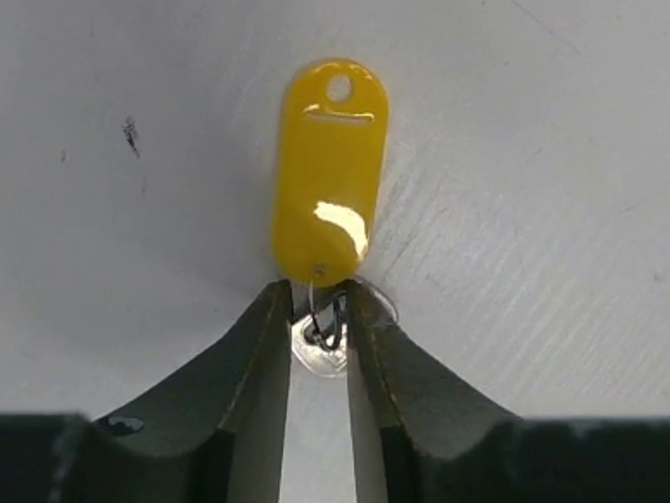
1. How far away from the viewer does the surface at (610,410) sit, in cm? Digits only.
18.6
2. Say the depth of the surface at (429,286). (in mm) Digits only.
159
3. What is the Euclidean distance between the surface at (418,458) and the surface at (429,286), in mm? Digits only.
119
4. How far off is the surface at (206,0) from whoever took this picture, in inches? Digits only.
5.0
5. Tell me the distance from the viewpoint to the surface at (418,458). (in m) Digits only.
0.042
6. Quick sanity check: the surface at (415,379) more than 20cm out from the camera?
No.
